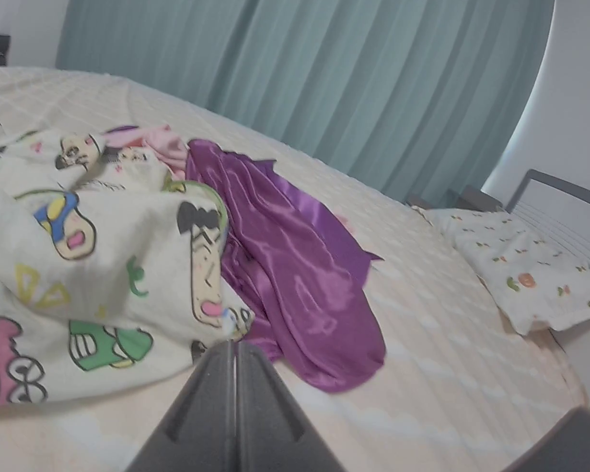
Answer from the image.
Input: Which sits further from the lens, the spot at [304, 146] or the spot at [67, 279]?
Output: the spot at [304, 146]
Input: Which sits further from the lens, the spot at [75, 208] or the spot at [128, 65]?
Output: the spot at [128, 65]
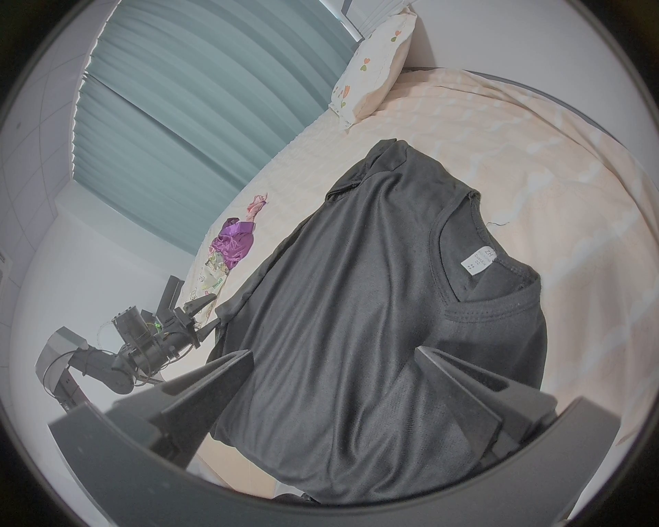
Input: Which sits further from the lens, the spot at [290, 210] or the spot at [220, 278]?
Output: the spot at [220, 278]
Input: Which sits further from the lens, the spot at [203, 229] or the spot at [483, 350]?
Output: the spot at [203, 229]
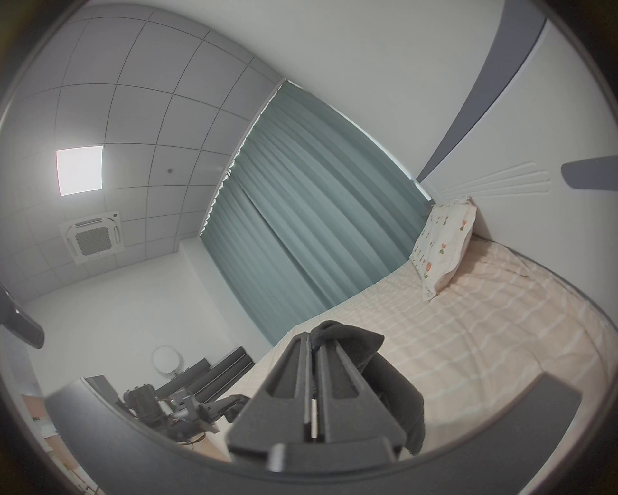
Input: Which sits further from the lens, the spot at [338, 249] or the spot at [392, 227]?
Output: the spot at [338, 249]
Input: Which sits further from the lens, the spot at [368, 153] or the spot at [169, 176]?
Output: the spot at [169, 176]
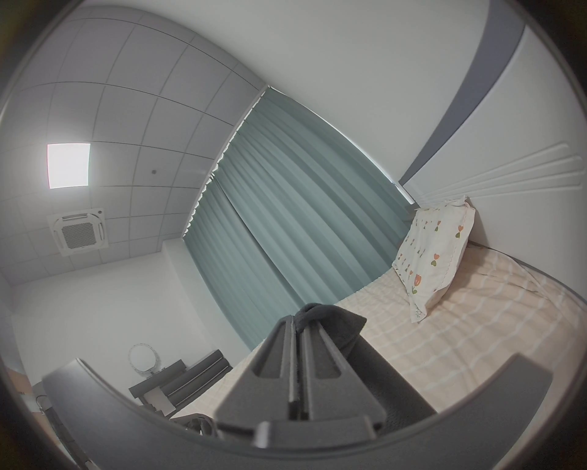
Input: Which sits further from the lens, the spot at [229, 154] or the spot at [179, 119]?
Output: the spot at [229, 154]
Input: Which sits further from the lens, the spot at [189, 311] or the spot at [246, 209]?
Output: the spot at [189, 311]
